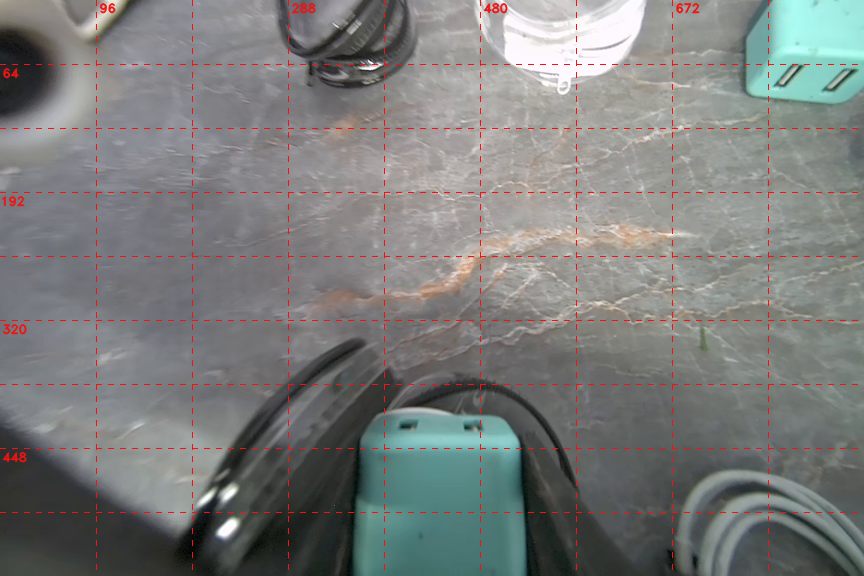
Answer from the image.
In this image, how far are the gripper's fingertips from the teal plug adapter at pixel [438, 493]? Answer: 1.8 centimetres.
